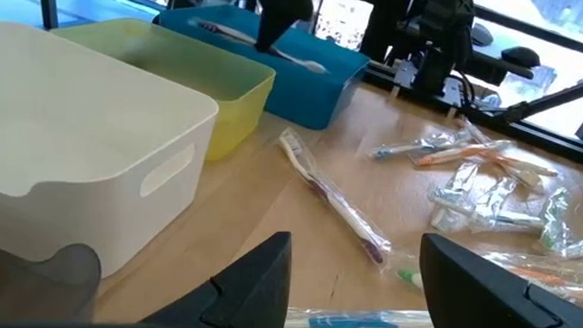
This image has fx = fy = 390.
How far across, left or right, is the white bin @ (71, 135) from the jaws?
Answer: 22.7 centimeters left
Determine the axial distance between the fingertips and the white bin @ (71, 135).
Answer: 23.2 centimeters
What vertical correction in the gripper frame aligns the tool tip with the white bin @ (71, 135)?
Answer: 2.1 centimeters down
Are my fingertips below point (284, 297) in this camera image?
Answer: no
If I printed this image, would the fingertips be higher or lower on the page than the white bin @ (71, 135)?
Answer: lower
